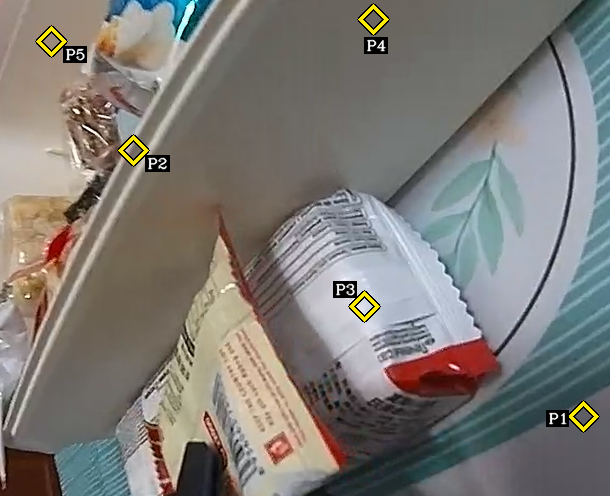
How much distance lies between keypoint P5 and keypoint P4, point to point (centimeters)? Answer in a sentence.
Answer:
Between keypoint P5 and keypoint P4, the distance is 28 cm.
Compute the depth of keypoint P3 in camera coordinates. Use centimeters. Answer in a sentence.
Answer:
From the viewpoint of this photo, keypoint P3 is 12 cm away.
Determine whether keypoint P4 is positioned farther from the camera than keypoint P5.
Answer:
nope
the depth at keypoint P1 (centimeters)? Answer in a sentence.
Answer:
The camera is separated from keypoint P1 by 11 cm.
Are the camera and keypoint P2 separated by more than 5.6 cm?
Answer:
yep
